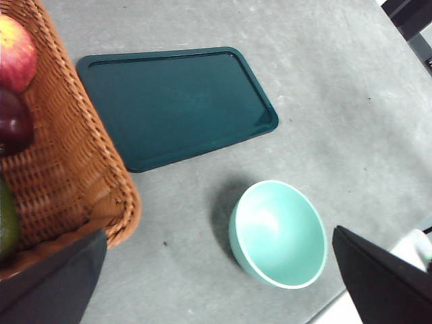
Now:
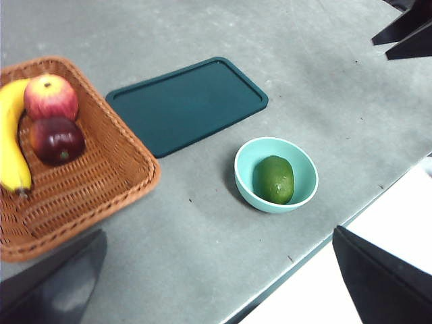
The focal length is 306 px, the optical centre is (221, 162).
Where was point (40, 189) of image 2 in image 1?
out of view
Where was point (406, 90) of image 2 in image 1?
[407, 145]
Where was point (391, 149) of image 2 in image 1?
[386, 213]
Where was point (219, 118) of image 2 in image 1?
[220, 132]
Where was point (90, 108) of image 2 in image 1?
[54, 82]
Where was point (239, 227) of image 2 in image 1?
[220, 293]
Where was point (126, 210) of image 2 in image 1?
hidden
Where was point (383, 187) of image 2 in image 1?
hidden
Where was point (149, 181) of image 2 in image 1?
[123, 227]
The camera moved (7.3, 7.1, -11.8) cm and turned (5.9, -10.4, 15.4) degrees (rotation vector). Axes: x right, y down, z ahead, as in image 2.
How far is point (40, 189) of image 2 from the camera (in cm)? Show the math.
Match in image 1: out of view, so can't triangulate
Depth by eye ≈ 40.1 cm
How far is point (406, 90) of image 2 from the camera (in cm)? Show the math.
Match in image 1: (407, 145)
Lens distortion: small
Corrected for the turn = (407, 145) rotated by (-5.9, 10.4, -15.4) degrees = (481, 113)
Disparity in x = 481 - 406 = 75 px
Pixels from centre = 481 - 221 = 260 px
Depth = (focal length × move right - pixels from centre × move ahead) / disparity = (306 × 7.3 - 260 × (-11.8)) / 75 = (2233.8 - (-3068)) / 75 = 5301.8 / 75 = 70.7 cm
